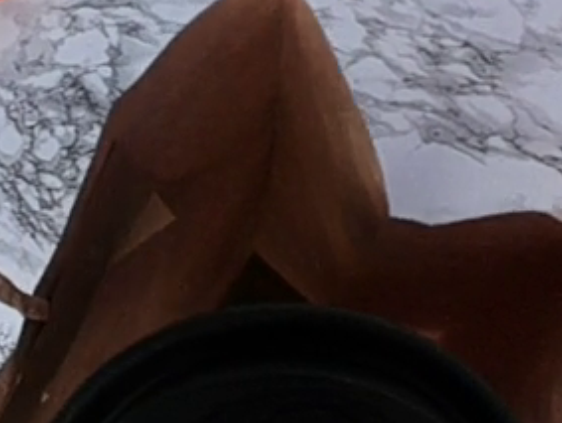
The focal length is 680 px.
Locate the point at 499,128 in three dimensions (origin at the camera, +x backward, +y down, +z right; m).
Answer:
(-0.466, -0.059, 0.154)

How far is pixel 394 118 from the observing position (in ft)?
1.597

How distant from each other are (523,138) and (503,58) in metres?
0.067

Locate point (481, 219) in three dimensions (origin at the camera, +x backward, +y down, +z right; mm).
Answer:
(-311, 3, 93)

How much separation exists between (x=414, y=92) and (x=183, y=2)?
0.219 meters

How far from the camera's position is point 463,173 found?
0.460 meters

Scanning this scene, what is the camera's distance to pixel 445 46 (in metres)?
0.499

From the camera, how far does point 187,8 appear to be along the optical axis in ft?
1.866

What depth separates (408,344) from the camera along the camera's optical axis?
0.327 feet

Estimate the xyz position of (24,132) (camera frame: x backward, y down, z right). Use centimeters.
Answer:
(-56.2, -6.9, -22.1)

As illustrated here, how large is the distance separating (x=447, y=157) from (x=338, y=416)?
1.293ft

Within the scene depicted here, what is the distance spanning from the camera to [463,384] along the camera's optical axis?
0.098 m

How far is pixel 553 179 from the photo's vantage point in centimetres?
44.4

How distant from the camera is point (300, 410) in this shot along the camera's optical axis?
0.309 ft

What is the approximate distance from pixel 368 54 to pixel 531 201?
0.166 meters

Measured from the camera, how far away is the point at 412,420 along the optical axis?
93 millimetres
